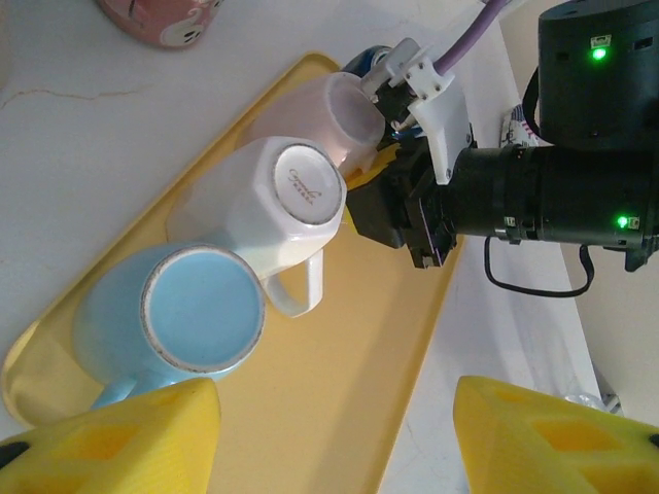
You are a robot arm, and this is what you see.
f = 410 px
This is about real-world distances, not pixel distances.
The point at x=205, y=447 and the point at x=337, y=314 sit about 27 centimeters from each other.
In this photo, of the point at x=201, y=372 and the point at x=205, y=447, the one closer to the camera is the point at x=205, y=447.
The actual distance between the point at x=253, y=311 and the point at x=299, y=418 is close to 15 centimeters.
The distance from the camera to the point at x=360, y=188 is 28 centimeters.
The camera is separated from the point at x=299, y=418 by 31 centimeters.
